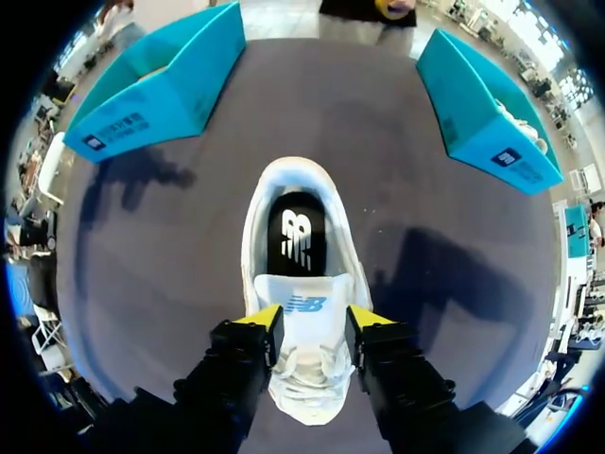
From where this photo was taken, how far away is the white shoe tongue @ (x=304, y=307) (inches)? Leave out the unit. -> 5.3
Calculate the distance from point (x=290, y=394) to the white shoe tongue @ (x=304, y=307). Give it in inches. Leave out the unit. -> 3.6
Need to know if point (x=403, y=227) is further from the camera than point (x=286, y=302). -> yep
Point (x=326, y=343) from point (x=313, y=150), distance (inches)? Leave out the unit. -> 9.0
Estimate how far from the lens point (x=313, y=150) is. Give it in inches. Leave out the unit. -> 9.9
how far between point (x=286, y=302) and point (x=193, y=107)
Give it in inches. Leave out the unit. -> 11.0
